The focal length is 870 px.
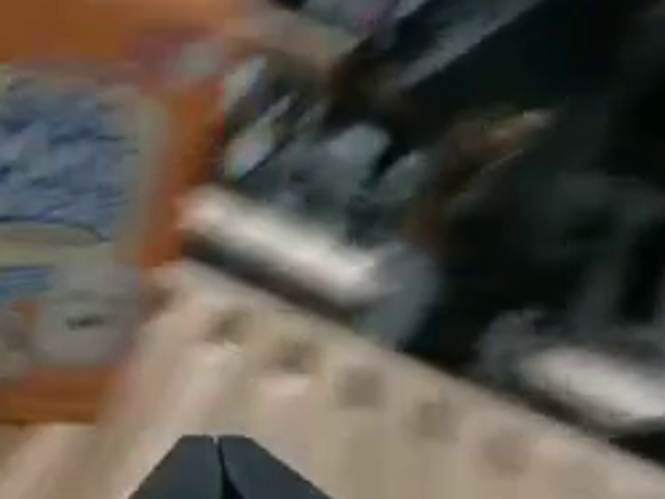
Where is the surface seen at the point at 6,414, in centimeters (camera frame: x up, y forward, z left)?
(-4.6, 22.5, 9.0)

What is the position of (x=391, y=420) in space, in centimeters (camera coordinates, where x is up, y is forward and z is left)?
(-6.1, 31.6, -2.0)

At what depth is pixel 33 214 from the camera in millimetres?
199

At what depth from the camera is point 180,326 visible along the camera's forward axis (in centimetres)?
31.3

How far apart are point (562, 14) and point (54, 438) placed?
234 mm

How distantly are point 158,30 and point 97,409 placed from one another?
11.0 cm

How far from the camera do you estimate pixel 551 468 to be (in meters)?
0.329

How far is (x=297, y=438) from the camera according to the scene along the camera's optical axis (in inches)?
11.16

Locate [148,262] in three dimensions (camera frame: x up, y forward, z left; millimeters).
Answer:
(-3, 220, 48)

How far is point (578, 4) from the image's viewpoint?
0.340 m

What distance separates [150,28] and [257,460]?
0.124 metres

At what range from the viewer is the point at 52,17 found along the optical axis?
180 millimetres

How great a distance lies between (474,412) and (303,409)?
0.251 ft

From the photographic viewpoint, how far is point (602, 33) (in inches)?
13.57

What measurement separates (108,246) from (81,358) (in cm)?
3.5

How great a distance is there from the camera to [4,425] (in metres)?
0.228

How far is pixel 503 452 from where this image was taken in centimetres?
32.6
